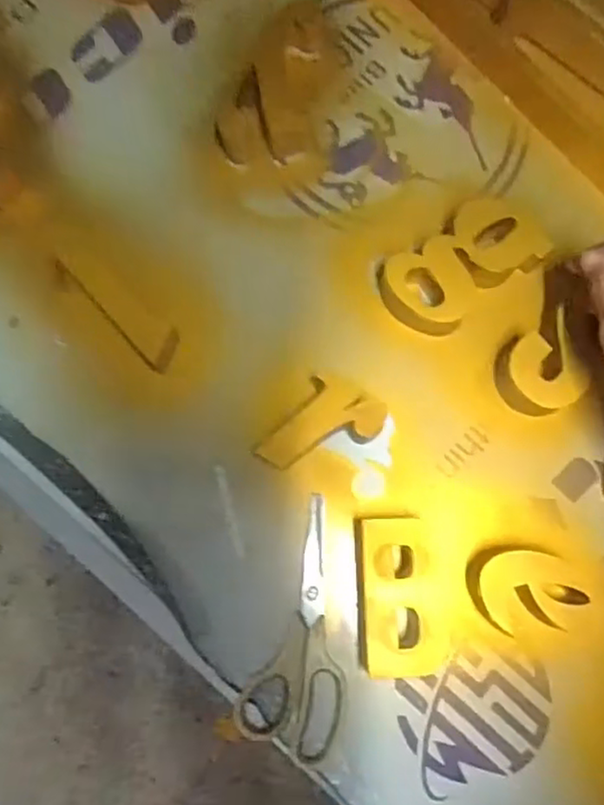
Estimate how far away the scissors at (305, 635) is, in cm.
50.7
